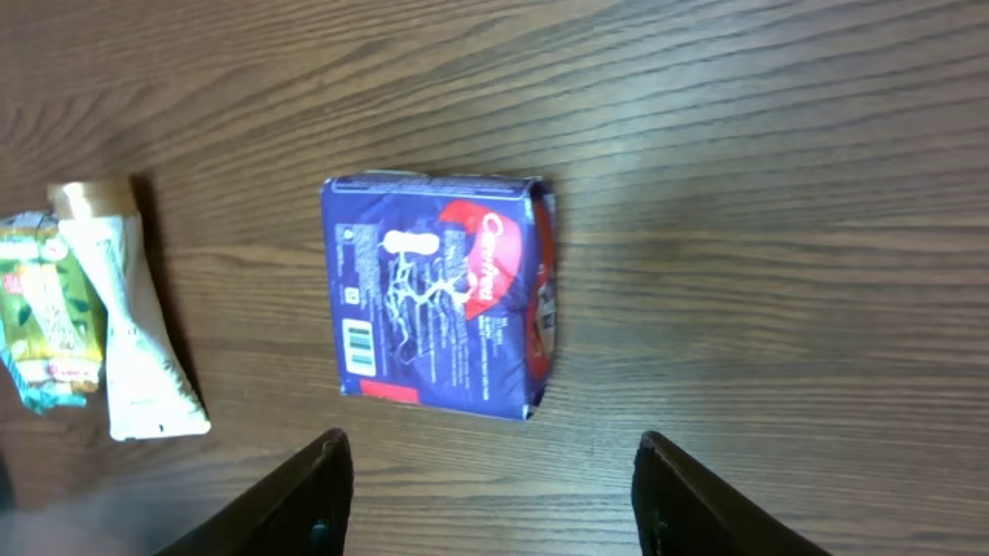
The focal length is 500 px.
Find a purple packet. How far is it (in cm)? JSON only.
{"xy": [441, 264], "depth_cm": 25.0}
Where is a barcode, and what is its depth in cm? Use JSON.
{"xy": [359, 332], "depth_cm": 27.8}
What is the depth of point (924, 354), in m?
0.24
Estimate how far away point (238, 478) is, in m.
0.42
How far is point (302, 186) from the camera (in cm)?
33.4
